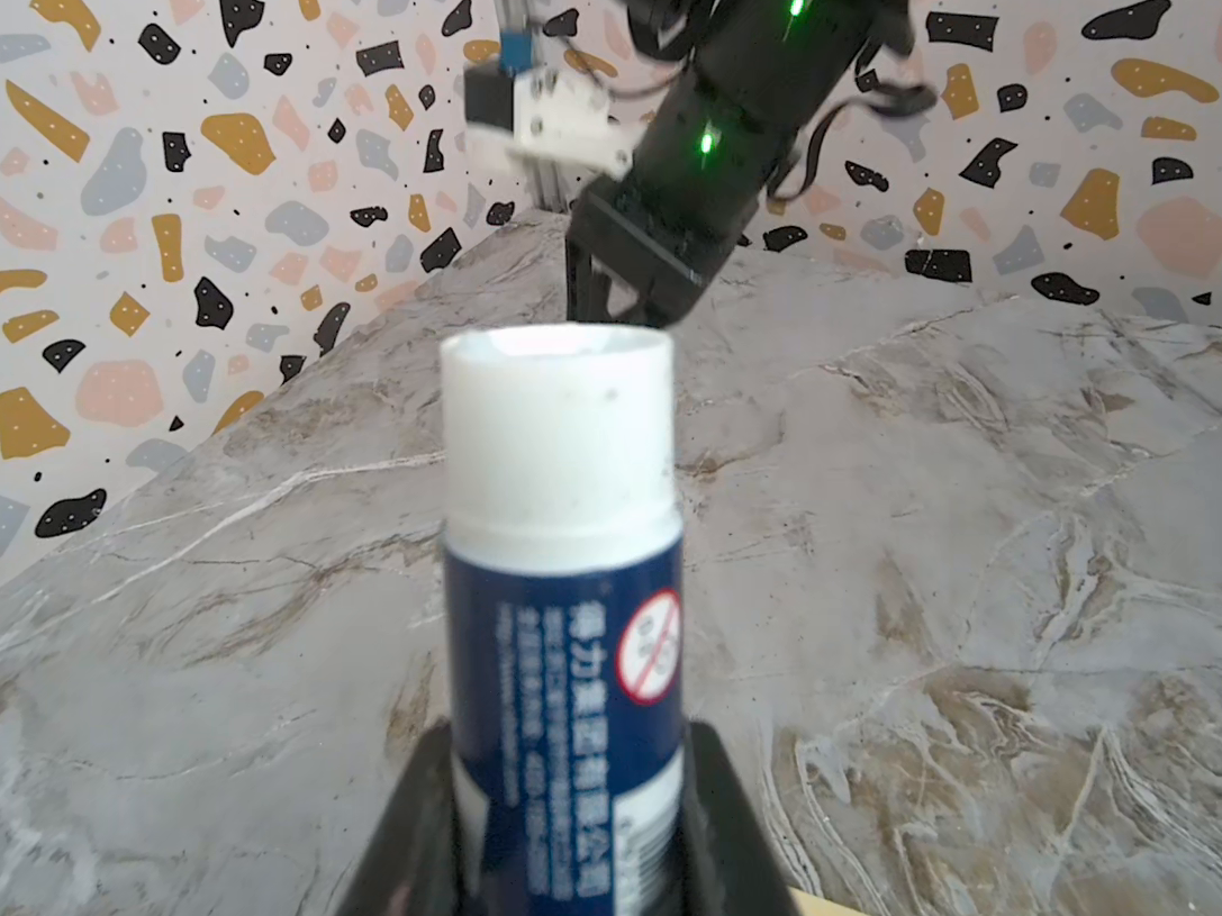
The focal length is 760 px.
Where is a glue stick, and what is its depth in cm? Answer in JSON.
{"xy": [560, 398], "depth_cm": 6.7}
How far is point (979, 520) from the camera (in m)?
0.429
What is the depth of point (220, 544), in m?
0.511
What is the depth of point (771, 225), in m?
0.775
